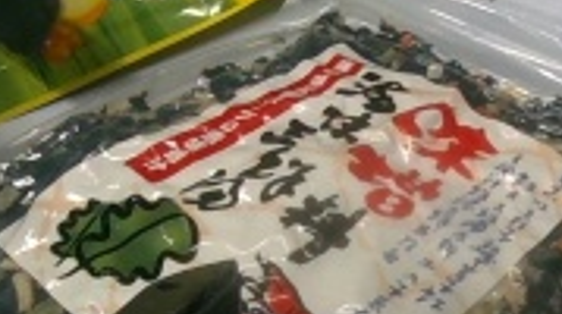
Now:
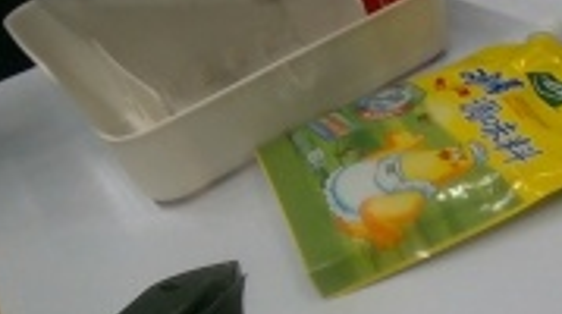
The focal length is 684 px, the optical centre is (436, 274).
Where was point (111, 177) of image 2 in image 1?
out of view
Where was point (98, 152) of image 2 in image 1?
out of view
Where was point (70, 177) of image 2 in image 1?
out of view
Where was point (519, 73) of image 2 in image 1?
out of view
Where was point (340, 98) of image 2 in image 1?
out of view
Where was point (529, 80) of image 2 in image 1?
out of view
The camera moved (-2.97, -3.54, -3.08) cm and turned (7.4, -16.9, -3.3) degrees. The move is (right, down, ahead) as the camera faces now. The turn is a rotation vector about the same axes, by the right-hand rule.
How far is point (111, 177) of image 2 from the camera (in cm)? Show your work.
In image 1: out of view, so can't triangulate
Estimated depth ≈ 41.4 cm
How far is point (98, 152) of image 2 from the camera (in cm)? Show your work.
In image 1: out of view, so can't triangulate
Estimated depth ≈ 44.2 cm
